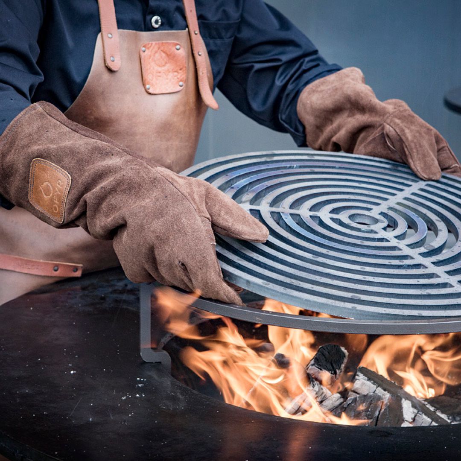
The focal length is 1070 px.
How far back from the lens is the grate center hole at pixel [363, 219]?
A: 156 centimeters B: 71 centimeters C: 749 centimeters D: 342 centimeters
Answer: A
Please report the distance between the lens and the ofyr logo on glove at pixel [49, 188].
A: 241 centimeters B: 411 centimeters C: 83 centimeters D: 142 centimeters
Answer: D
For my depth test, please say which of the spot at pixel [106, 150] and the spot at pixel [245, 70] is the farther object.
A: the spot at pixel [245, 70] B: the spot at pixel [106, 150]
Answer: A
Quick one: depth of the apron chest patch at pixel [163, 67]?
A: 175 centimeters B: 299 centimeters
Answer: A
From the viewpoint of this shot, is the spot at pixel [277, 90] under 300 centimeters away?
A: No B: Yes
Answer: B
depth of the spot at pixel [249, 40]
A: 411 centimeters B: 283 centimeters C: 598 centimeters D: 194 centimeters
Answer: D
